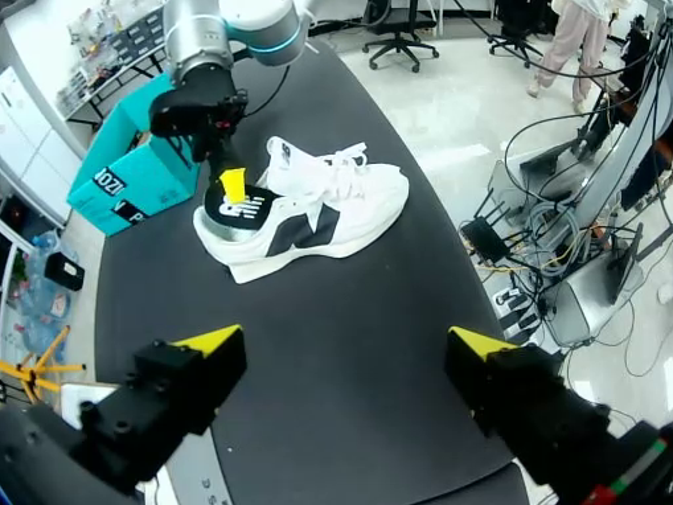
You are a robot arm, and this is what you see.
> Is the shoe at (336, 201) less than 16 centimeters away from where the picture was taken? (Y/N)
N.
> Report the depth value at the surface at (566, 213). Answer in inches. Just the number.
29.9
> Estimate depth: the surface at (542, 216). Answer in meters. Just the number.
0.890
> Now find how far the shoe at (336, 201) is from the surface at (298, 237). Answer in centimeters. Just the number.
6.5
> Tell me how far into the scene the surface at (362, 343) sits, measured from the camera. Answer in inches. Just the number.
13.0
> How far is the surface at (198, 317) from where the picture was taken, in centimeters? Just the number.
37.9
